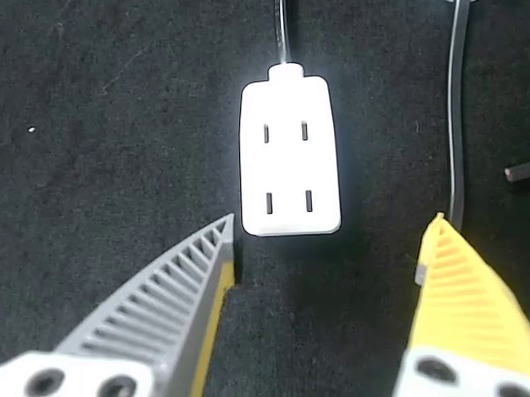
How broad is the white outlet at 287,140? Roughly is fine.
3 centimeters
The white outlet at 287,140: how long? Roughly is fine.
6 centimeters
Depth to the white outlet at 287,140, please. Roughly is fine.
13 centimeters
